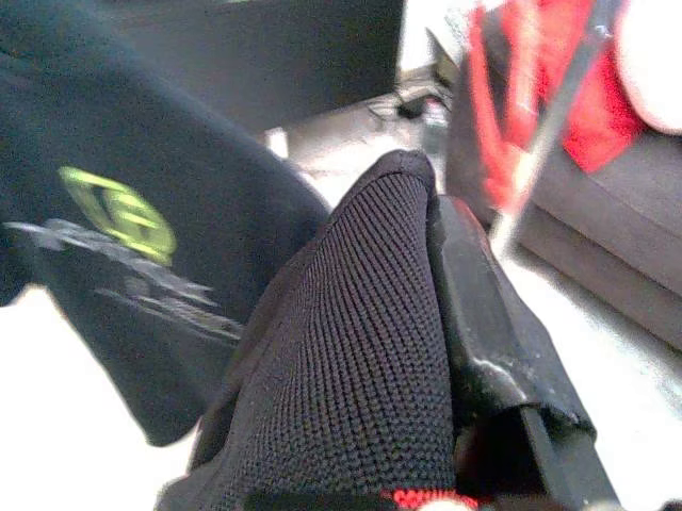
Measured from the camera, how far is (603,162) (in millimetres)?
797

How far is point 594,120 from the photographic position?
0.767 meters

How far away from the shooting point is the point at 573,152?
2.702 ft

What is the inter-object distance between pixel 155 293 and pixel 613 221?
830 millimetres

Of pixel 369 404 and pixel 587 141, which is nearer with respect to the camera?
pixel 369 404

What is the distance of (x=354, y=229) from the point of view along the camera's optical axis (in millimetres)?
74

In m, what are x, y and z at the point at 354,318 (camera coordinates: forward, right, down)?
(0.062, 0.002, 0.010)

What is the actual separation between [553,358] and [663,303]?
3.174 feet

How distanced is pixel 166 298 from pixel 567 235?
0.874 metres

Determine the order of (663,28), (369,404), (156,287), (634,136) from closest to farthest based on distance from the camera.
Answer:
(369,404), (156,287), (663,28), (634,136)

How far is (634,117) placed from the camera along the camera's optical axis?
753 millimetres

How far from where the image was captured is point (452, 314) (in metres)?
0.064

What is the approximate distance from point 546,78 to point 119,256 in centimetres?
78.1

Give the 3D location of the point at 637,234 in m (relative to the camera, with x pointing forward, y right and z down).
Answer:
(0.796, 0.546, -0.025)

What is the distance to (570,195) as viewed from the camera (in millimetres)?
870

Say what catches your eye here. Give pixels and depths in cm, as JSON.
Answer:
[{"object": "black garment", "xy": [352, 352], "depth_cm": 5.9}]

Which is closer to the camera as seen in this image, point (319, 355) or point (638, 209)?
point (319, 355)

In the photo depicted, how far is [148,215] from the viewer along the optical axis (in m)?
0.259
